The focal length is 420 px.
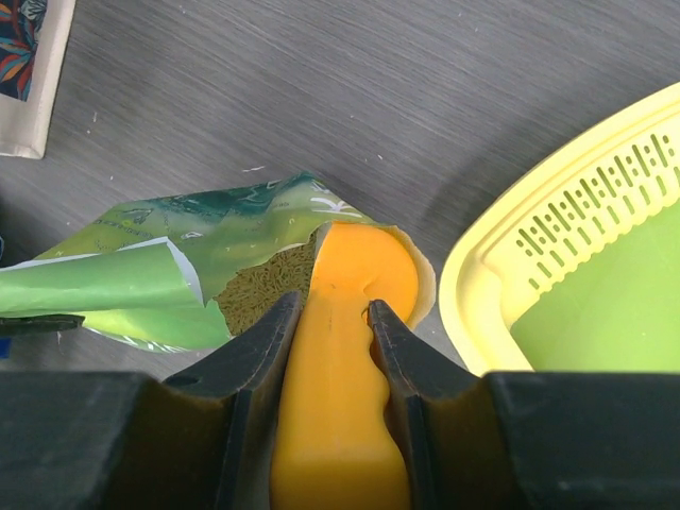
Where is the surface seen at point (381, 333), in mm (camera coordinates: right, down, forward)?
(10, 20, 107)

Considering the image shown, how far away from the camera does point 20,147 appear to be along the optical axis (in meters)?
0.435

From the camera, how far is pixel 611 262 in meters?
0.369

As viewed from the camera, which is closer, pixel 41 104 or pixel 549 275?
pixel 549 275

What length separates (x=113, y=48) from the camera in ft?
1.423

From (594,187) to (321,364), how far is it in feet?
0.887

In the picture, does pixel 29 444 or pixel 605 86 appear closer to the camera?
pixel 29 444

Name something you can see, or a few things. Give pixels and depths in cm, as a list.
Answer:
- slotted grate (595, 203): 28.8 cm
- orange scoop (356, 320): 12.3 cm

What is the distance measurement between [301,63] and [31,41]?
27.0 centimetres

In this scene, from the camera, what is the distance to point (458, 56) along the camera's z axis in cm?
38.4

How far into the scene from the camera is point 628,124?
283 millimetres

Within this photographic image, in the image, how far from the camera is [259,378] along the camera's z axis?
7.7 centimetres

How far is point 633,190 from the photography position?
0.285 meters

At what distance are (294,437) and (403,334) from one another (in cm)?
4.1

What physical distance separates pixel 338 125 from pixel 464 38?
0.141m

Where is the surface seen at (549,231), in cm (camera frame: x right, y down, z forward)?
(14.7, -1.7, 29.2)

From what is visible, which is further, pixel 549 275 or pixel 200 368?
pixel 549 275

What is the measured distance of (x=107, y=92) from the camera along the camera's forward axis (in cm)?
43.8
